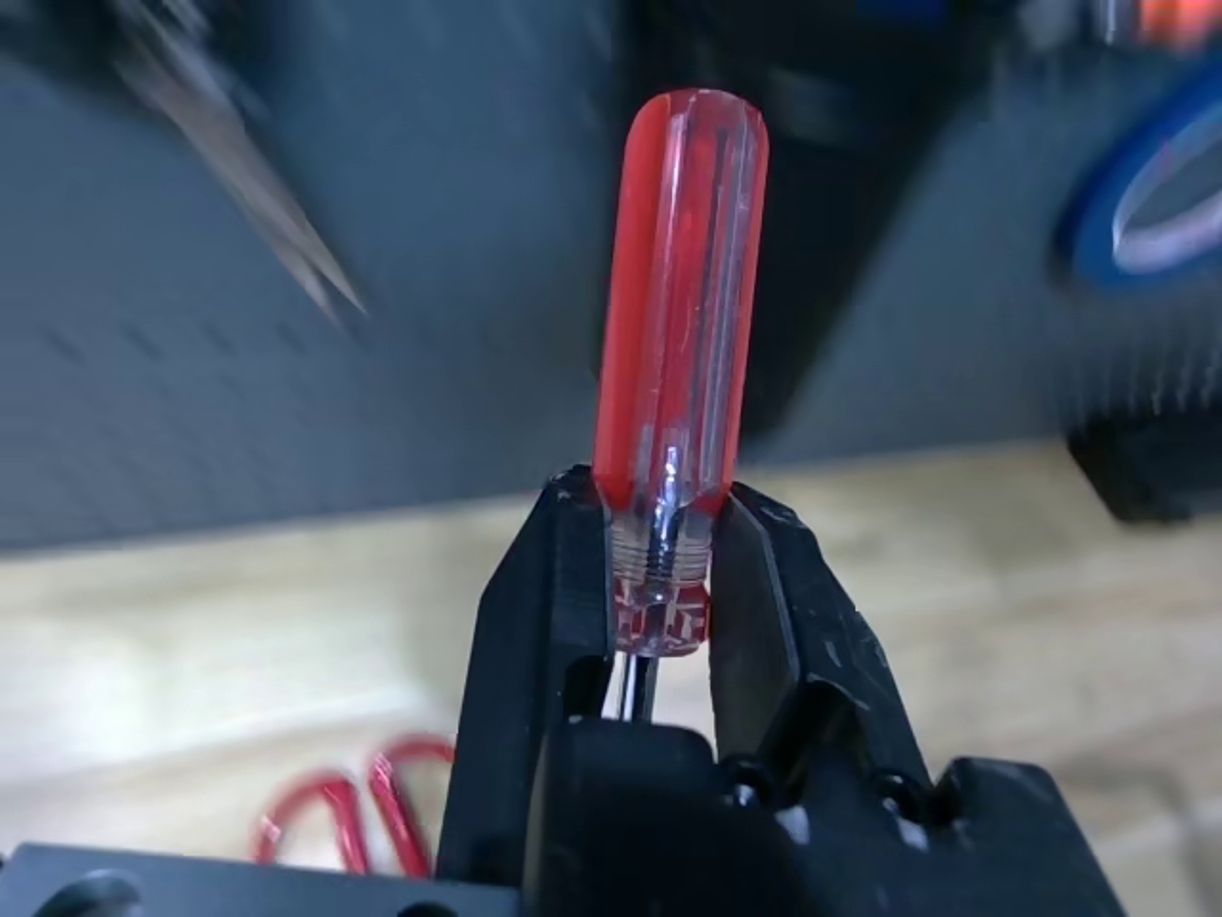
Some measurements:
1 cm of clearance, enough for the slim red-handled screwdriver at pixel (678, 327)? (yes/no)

No

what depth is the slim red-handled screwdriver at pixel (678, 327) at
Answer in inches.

4.8 in from the camera.

